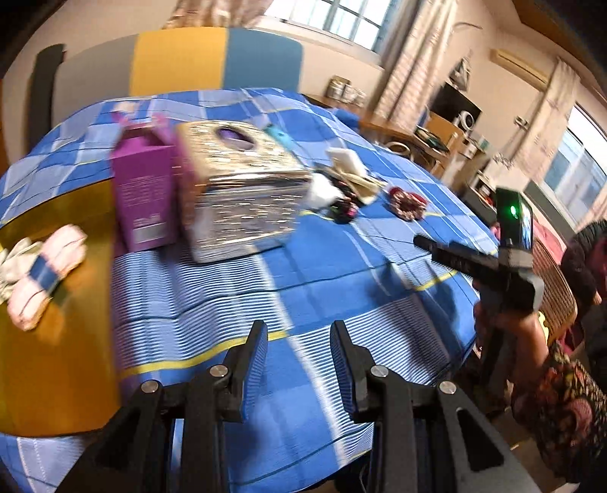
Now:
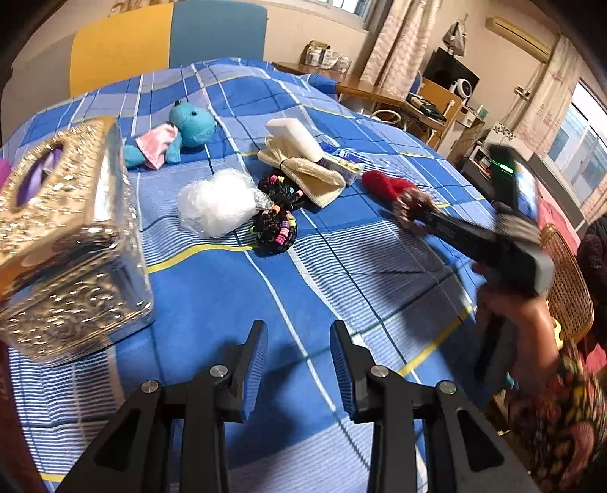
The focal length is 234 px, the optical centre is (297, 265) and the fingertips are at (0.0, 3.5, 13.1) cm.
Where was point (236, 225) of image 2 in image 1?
[325, 204]
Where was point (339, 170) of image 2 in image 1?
[375, 184]
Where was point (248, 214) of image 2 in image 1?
[332, 200]
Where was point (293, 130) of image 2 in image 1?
[351, 157]
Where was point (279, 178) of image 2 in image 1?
[344, 184]
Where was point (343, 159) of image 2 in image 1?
[374, 178]
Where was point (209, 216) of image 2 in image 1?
[312, 195]
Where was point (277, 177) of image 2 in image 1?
[342, 183]
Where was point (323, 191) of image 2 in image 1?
[366, 195]
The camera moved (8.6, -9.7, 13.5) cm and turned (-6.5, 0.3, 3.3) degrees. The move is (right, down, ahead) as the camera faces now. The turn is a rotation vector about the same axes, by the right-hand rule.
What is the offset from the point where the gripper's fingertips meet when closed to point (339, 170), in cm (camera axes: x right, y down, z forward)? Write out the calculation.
Same point in image 1: (375, 184)
Lens distortion: too large to triangulate
Depth by eye: about 28.7 cm
Right of the camera: about 5.5 cm
Down from the camera: about -12.5 cm
Offset = (right, down, depth) - fingertips = (5.5, -12.5, 28.7) - (0.0, 3.5, 13.1) = (5.5, -16.0, 15.6) cm
Is that point where the fingertips would close? no
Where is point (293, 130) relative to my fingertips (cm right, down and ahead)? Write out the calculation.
Same point in image 1: (351, 157)
Lens distortion: too large to triangulate
Depth by eye: about 22.2 cm
Right of the camera: about -0.5 cm
Down from the camera: about -14.6 cm
Offset = (right, down, depth) - fingertips = (-0.5, -14.6, 22.2) - (0.0, 3.5, 13.1) = (-0.5, -18.1, 9.1) cm
Is that point where the fingertips would close? no
